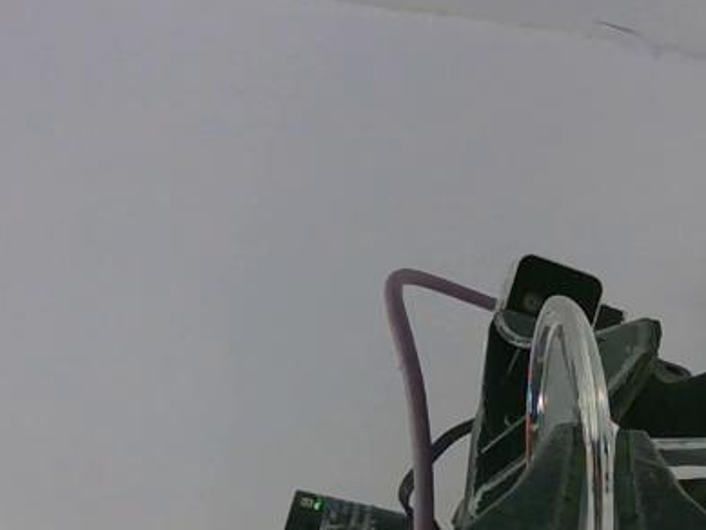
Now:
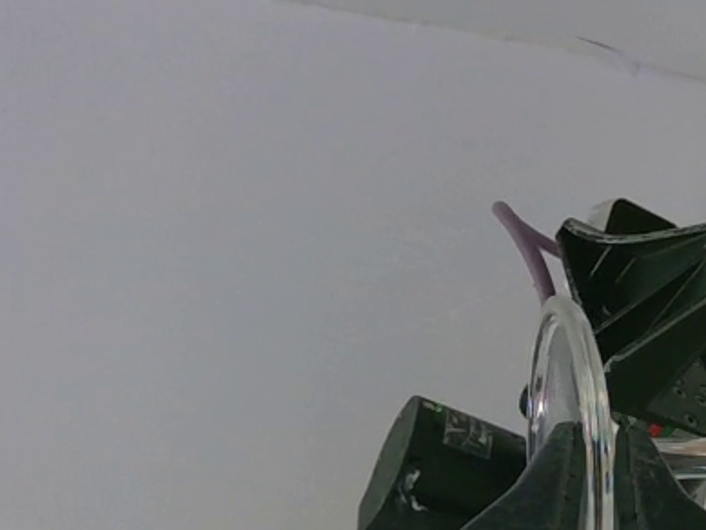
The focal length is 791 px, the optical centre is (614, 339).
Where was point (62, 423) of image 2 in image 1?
[89, 432]
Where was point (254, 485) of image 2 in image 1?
[282, 491]
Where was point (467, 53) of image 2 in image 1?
[484, 44]
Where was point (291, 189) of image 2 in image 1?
[309, 189]
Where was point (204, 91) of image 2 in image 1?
[219, 93]
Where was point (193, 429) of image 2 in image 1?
[218, 435]
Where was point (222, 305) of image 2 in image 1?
[244, 309]
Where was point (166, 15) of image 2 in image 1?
[179, 17]
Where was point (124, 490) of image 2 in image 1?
[152, 498]
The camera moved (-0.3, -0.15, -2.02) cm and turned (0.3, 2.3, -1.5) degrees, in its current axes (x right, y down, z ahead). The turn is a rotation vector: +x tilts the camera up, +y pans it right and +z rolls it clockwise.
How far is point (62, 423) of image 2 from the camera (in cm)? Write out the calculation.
In image 1: (89, 432)
Lens distortion: too large to triangulate
Estimated depth ≈ 62.1 cm
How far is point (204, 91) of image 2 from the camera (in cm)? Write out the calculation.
In image 1: (219, 93)
Lens distortion: small
Without the rotation = (219, 93) rotated by (-0.3, -2.3, 1.5) degrees = (186, 82)
Parallax in x = 186 - 204 = -18 px
Pixels from centre = 186 - 614 = -428 px
Depth = (focal length * move right - pixels from centre * move ahead) / parallax = (791 * (-0.3) - (-428) * (-2.02)) / (-18) = (-237.3 - 864.56) / (-18) = -1101.86 / (-18) = 61.2 cm
